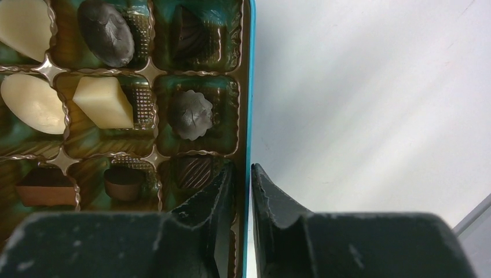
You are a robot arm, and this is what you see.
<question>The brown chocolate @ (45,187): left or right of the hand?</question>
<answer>From the hand's current position, the brown chocolate @ (45,187) is to the left.</answer>
